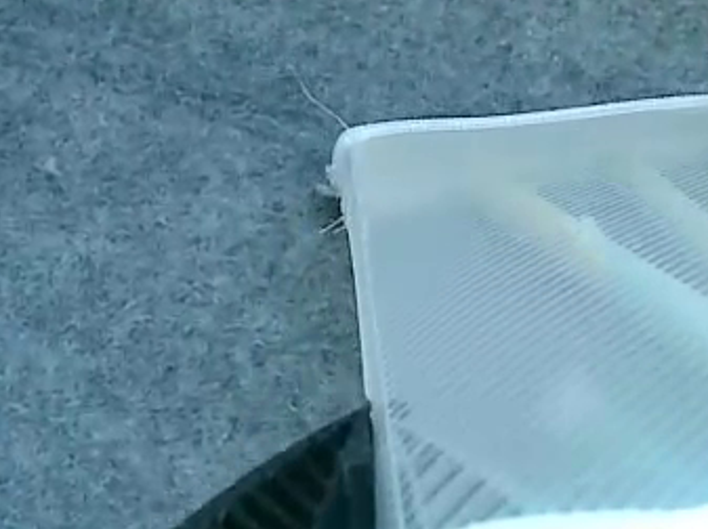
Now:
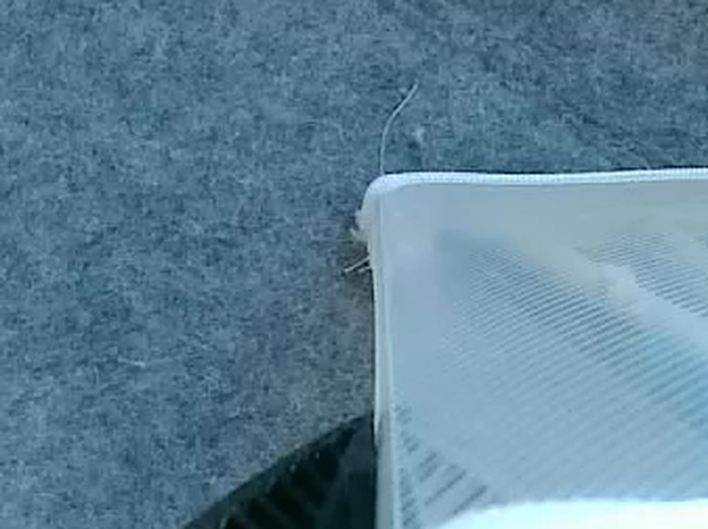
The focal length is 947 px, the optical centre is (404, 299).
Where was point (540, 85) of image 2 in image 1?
[151, 78]
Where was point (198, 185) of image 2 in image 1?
out of view
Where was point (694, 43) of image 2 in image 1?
out of view
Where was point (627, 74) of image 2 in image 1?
[227, 40]
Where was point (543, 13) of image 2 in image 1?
[131, 8]
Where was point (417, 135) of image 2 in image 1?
[50, 166]
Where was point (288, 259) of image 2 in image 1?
out of view
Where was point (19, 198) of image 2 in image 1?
out of view
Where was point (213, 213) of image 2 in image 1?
out of view
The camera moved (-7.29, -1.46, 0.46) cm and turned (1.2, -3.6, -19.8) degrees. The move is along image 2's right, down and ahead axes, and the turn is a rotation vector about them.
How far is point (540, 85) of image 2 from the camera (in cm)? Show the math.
Same point in image 1: (151, 78)
Lens distortion: small
With the camera's turn undone = (151, 78) rotated by (-1.2, 3.6, 19.8) degrees = (298, 40)
Parallax in x = 298 - 540 = -242 px
Pixels from centre = 298 - 404 = -106 px
Depth = (focal length * move right - pixels from centre * move ahead) / parallax = (947 * (-7.29) - (-106) * 0.46) / (-242) = (-6903.63 - (-48.76)) / (-242) = -6854.87 / (-242) = 28.3 cm
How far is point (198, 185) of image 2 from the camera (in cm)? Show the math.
Same point in image 1: out of view, so can't triangulate
Estimated depth: about 29.2 cm
